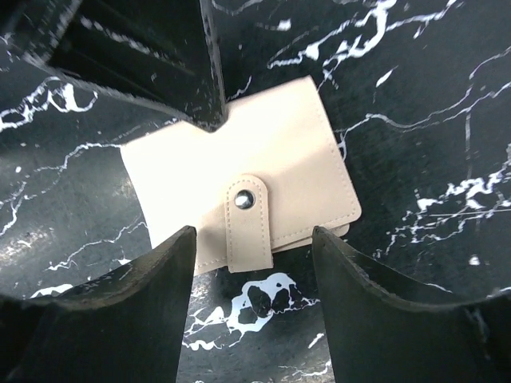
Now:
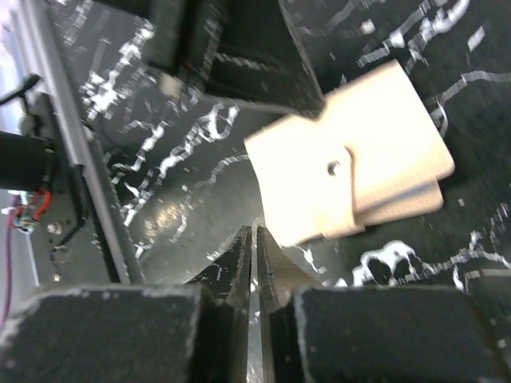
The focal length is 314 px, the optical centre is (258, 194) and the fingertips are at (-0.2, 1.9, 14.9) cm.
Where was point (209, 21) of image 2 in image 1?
out of view
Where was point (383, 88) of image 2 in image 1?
[292, 107]
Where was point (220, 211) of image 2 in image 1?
[72, 208]
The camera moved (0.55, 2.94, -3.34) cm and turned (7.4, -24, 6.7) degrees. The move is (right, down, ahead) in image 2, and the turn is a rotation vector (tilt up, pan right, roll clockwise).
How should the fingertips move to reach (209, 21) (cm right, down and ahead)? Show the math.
Match in image 1: out of view, so can't triangulate
Depth ≈ 13.4 cm
Right of the camera = (x - centre x) · depth / focal length = (209 - 258) · 13.4 / 314 = -2.1 cm
Down from the camera = (y - centre y) · depth / focal length = (21 - 194) · 13.4 / 314 = -7.4 cm
From the fingertips = (right, down, depth) - fingertips = (-2.1, -7.4, 13.4) - (-0.2, 1.9, 14.9) = (-1.9, -9.3, -1.5) cm
Is that point where the fingertips would close? no
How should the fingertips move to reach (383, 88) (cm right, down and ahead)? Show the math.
Match in image 1: (292, 107)
Lens distortion: small
Without the rotation = (292, 107) rotated by (-7.4, 24, -6.7) degrees = (427, 129)
Shift in x = 427 - 383 = 44 px
Pixels from centre = 427 - 258 = 169 px
Depth = (focal length · move right - pixels from centre · move ahead) / shift = (314 · 0.55 - 169 · (-3.34)) / 44 = (172.7 - (-564.46)) / 44 = 737.16 / 44 = 16.8 cm
Right of the camera = (x - centre x) · depth / focal length = (383 - 258) · 16.8 / 314 = 6.7 cm
Down from the camera = (y - centre y) · depth / focal length = (88 - 194) · 16.8 / 314 = -5.7 cm
From the fingertips = (right, down, depth) - fingertips = (6.7, -5.7, 16.8) - (-0.2, 1.9, 14.9) = (6.9, -7.6, 1.9) cm
Is that point where the fingertips would close? no
